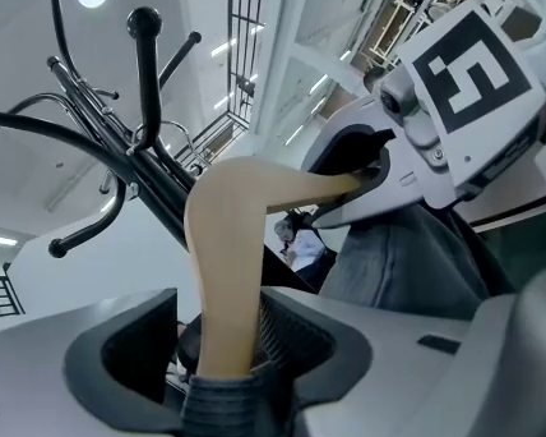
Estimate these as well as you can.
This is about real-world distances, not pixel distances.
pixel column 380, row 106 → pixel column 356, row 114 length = 2cm
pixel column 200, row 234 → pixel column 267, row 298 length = 5cm
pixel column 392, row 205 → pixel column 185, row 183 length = 18cm
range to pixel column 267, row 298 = 11cm
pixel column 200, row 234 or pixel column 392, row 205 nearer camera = Pixel column 200, row 234
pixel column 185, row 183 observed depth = 17cm
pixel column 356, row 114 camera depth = 16cm
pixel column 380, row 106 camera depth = 14cm
